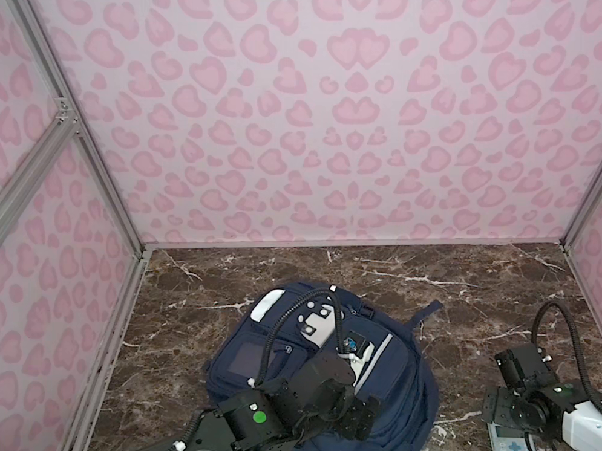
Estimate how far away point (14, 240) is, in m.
0.84
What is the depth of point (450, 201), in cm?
117.5
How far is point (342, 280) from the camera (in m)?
1.16
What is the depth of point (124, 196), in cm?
115.0
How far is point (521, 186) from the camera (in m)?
1.14
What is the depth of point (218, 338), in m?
1.04
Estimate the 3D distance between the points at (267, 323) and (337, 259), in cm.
32.2
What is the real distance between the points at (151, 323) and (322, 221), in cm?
49.9
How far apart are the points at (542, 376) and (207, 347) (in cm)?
69.0
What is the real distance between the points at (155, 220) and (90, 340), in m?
0.35
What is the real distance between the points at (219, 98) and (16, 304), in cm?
56.3
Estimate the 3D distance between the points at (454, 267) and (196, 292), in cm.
66.3
